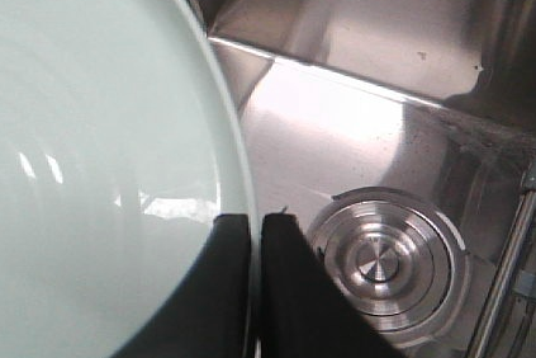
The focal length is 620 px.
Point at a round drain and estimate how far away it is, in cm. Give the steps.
Location: (385, 258)
Edge pixels: (340, 194), (453, 321)
Span in the image = √((453 - 340)² + (321 - 194)²) = 170 px
Actual span ≈ 13.6 cm
Depth = focal length · actual span / span in the image = 620 · 13.6 / 170 = 49.6 cm
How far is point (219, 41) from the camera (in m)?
0.690
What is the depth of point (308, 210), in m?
0.550
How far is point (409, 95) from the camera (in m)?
0.599
